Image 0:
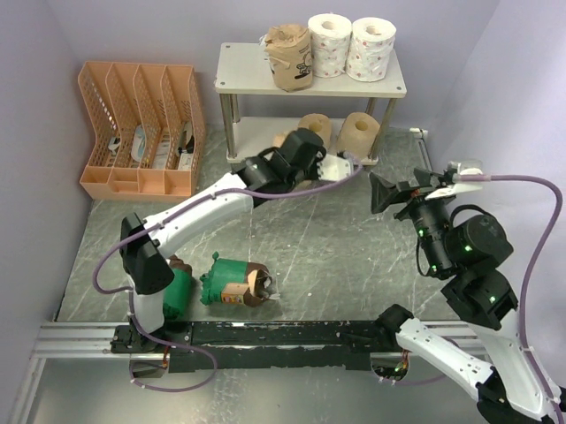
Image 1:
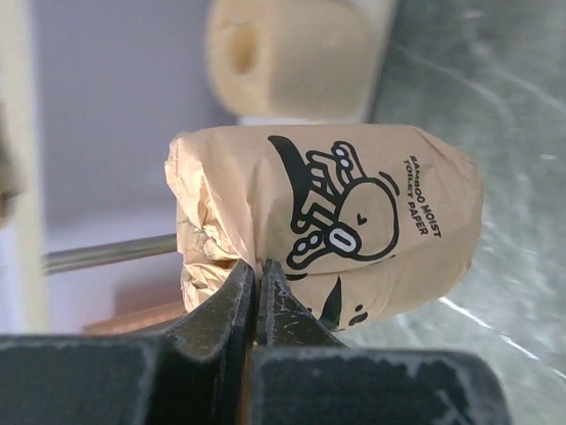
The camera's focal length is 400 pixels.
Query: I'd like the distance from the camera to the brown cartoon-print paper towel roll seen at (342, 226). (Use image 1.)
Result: That's 15.7cm.
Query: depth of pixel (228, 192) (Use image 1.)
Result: 14.5cm.
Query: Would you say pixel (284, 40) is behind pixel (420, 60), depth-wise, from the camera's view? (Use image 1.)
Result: Nope.
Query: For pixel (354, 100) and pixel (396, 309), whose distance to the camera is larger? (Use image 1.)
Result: It would be pixel (354, 100).
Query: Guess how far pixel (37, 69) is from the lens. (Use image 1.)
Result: It's 41.7cm away.
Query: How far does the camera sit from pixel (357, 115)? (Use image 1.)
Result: I'd estimate 39.0cm.
